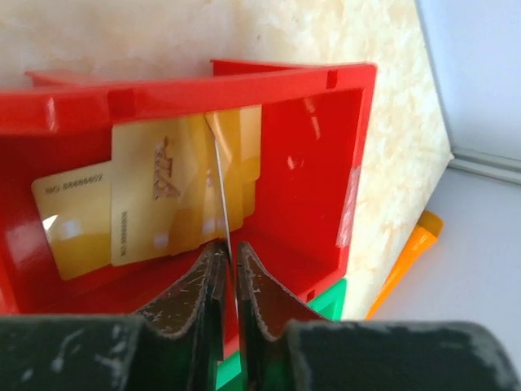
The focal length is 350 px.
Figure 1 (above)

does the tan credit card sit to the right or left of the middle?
left
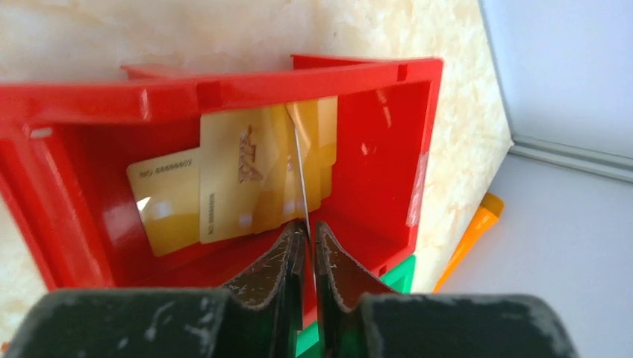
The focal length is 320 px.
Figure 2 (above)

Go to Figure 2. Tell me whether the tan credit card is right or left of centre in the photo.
left
